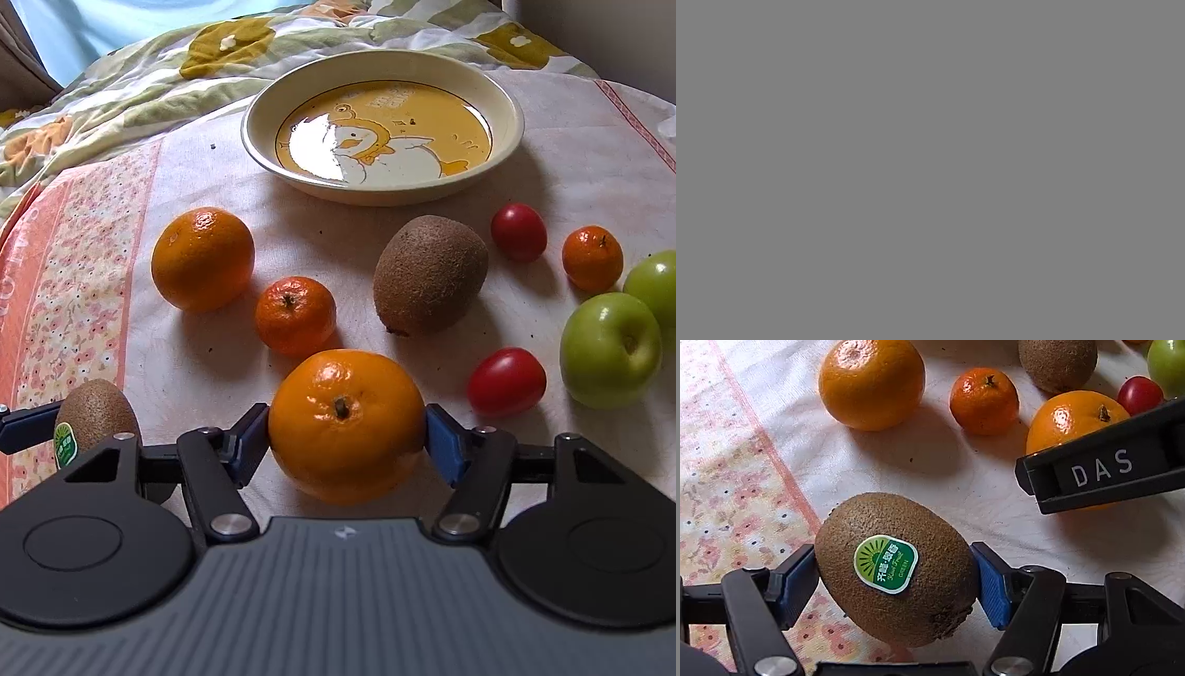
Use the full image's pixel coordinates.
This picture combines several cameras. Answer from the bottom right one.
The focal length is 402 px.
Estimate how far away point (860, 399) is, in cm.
20.3
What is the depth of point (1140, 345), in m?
0.27
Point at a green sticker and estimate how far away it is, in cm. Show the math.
Location: (895, 567)
Edges: (854, 551), (913, 574)
Span in pixels = √((913 − 854)² + (574 − 551)²) = 63 px
Physical span ≈ 2.0 cm
Distance = focal length × physical span ÷ span in pixels = 402 × 2.0 ÷ 63 = 12.8 cm
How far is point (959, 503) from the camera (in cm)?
20.1
